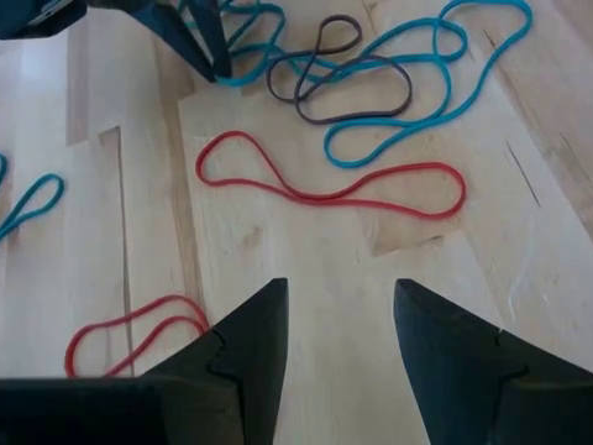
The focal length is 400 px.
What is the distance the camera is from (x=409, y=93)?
0.213 meters

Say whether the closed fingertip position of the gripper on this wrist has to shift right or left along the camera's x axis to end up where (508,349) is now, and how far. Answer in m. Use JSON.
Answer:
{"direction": "right", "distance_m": 0.023}

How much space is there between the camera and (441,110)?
0.204 meters

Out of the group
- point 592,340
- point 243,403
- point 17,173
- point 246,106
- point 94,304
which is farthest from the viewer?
point 17,173

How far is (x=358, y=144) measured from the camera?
21.1 centimetres

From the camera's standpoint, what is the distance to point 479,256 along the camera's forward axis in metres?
0.173

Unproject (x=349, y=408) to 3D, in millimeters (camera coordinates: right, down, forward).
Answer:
(22, 78, 167)

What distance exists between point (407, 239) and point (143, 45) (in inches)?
9.34

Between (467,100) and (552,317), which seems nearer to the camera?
(552,317)

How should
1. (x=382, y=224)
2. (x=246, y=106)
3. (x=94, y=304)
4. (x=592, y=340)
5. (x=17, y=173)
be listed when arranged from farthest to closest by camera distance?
1. (x=17, y=173)
2. (x=246, y=106)
3. (x=94, y=304)
4. (x=382, y=224)
5. (x=592, y=340)

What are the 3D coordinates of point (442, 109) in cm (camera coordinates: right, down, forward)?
(7.6, -5.8, 20.4)

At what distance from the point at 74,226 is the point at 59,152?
63 mm

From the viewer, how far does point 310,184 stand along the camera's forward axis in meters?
0.211

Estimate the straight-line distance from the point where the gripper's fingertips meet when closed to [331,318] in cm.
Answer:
7.7

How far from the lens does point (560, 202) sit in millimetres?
172

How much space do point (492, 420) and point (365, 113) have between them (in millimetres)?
180

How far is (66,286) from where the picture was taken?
23.3 cm

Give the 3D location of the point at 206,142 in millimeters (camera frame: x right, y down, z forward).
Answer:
(-53, -48, 242)

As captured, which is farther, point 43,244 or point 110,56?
point 110,56

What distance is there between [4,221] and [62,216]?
1.84 inches

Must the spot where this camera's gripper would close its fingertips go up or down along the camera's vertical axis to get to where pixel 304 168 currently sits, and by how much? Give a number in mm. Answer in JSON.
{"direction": "up", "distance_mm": 49}

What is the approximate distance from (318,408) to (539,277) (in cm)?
10.9

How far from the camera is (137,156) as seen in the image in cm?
25.4

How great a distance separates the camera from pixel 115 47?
301 mm

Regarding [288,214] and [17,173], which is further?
[17,173]

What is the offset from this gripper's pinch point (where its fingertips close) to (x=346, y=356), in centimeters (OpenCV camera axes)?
(0.9, 3.9, 6.6)

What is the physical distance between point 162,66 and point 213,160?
0.094m
